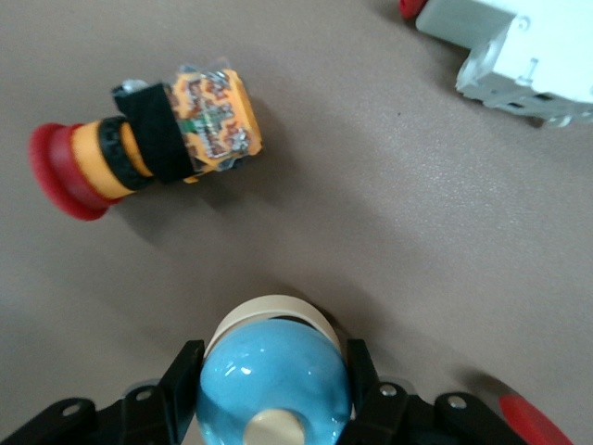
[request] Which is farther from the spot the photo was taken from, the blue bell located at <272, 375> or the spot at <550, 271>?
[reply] The spot at <550, 271>
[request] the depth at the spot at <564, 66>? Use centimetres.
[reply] Roughly 10.1 centimetres
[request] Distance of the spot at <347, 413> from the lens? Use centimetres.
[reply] Roughly 12.5 centimetres
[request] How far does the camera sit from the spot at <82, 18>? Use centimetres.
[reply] Roughly 14.4 centimetres
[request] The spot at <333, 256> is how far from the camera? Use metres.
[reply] Roughly 0.154 metres
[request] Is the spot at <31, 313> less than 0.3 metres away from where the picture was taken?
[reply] Yes
